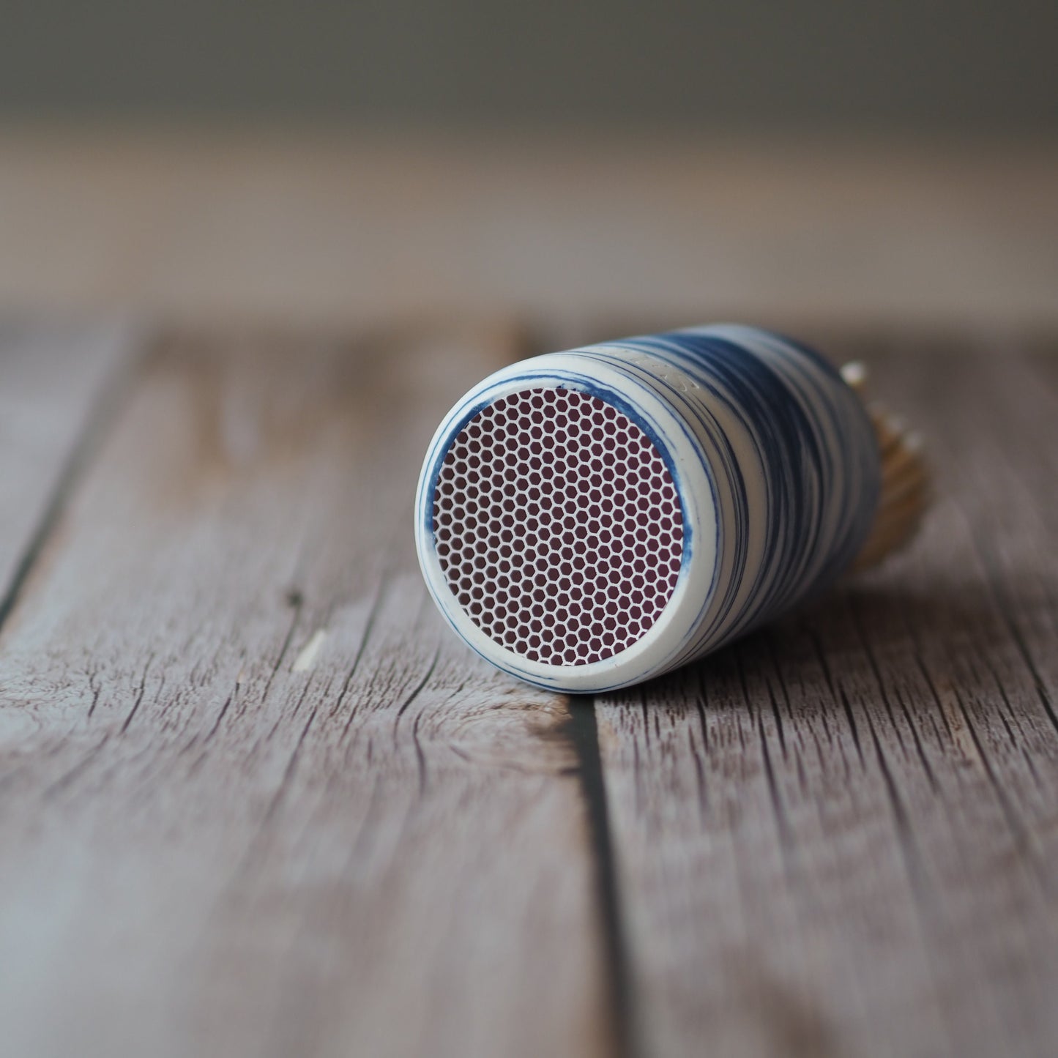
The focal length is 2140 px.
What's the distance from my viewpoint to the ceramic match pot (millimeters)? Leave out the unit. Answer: 293
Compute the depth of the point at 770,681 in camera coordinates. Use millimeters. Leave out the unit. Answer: 313
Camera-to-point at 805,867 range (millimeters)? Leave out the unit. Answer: 262
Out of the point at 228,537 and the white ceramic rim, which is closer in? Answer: white ceramic rim
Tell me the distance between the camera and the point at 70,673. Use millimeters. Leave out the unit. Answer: 315
